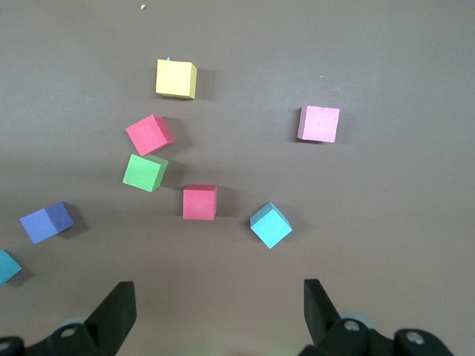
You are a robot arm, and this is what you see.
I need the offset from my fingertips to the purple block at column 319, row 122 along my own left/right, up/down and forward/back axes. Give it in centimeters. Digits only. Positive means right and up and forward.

(16.1, 12.1, 37.4)

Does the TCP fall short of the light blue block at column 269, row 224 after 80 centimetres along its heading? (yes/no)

No

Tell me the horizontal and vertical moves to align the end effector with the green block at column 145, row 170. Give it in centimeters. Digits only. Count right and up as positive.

(-16.4, 3.0)

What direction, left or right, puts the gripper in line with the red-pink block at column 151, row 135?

left

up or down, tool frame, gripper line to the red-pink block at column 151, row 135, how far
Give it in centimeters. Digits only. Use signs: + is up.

9.8

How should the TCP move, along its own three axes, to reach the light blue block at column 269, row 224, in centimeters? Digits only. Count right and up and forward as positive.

(7.4, -7.3, 38.7)

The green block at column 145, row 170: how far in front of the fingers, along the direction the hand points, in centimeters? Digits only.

39.3

